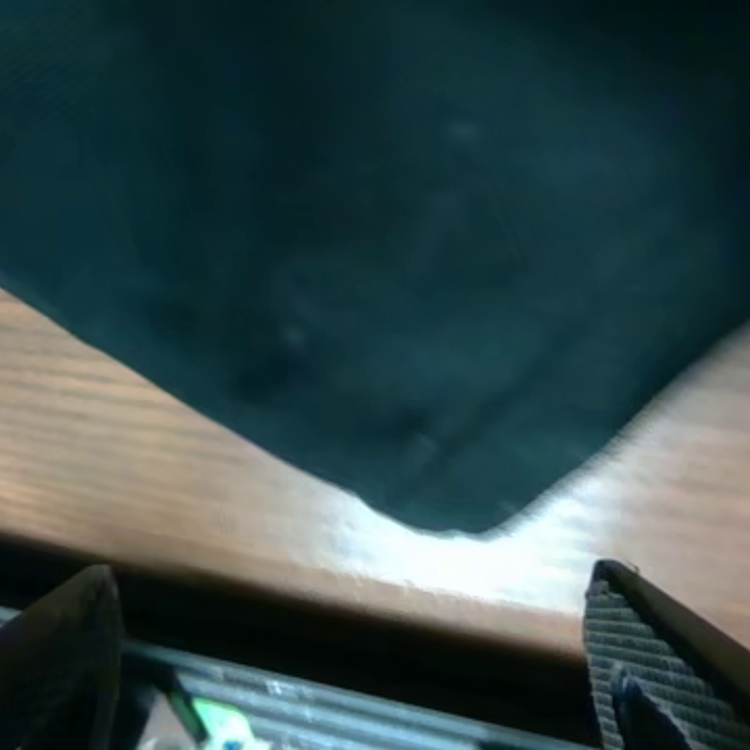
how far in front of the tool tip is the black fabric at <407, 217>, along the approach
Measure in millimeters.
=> 22 mm.
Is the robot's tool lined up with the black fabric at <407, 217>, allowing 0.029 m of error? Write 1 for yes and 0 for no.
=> 0
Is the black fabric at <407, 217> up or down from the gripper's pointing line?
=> Up.
